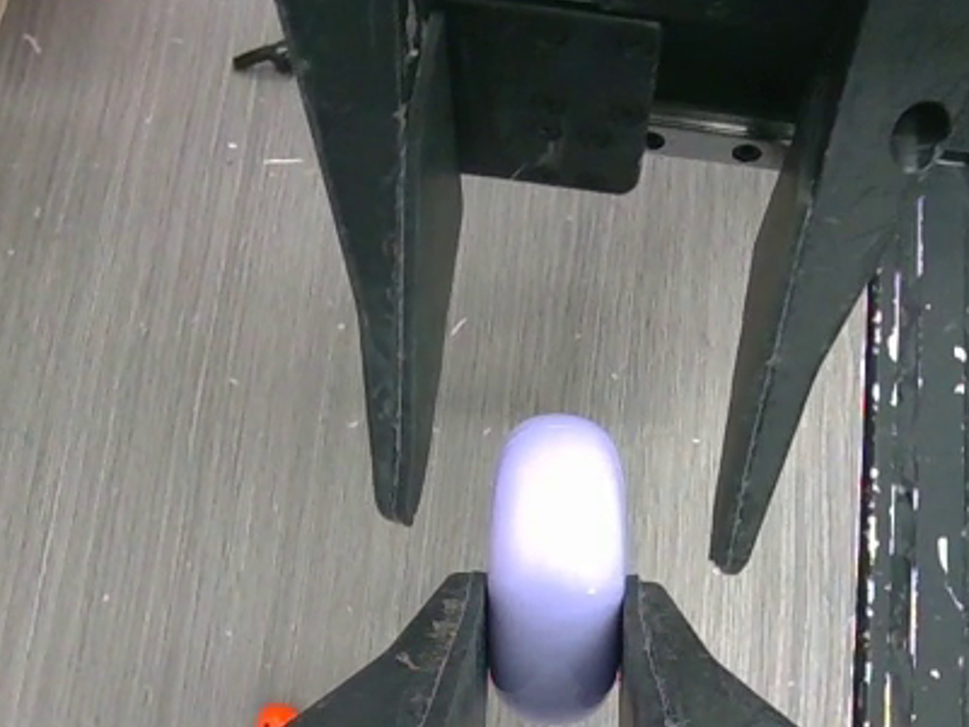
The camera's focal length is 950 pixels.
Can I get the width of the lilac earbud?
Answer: 0.019 m
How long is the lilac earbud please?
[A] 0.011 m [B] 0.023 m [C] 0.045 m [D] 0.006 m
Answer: C
